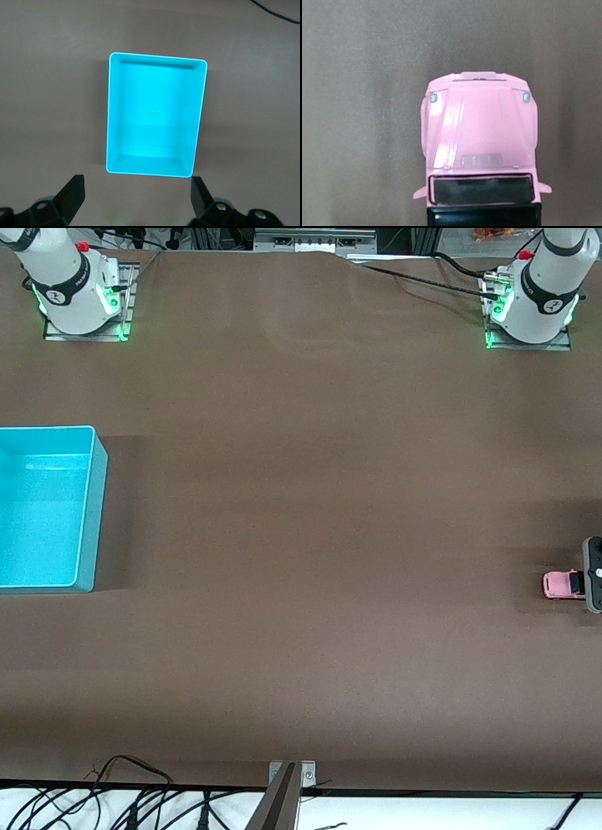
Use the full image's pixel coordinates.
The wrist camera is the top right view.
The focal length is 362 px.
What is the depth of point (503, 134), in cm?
14.2
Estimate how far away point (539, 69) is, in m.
0.17
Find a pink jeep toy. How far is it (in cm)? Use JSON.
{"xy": [482, 180], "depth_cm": 13.5}
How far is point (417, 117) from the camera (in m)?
0.17
